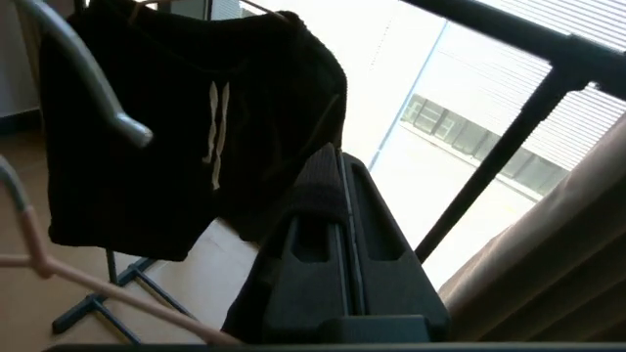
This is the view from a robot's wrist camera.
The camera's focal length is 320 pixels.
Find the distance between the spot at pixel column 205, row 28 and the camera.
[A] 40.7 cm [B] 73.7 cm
[A] 40.7 cm
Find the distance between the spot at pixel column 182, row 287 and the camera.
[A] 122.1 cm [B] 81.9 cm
[A] 122.1 cm
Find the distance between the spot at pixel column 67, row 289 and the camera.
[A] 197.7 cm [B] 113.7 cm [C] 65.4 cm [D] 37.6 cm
[B] 113.7 cm
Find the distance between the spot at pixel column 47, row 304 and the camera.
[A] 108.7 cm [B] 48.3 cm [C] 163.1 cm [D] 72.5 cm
[A] 108.7 cm
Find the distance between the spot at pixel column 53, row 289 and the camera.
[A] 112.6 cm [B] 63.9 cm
[A] 112.6 cm
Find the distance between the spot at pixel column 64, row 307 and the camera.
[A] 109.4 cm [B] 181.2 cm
[A] 109.4 cm
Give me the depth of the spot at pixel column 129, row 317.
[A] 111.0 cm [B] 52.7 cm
[A] 111.0 cm
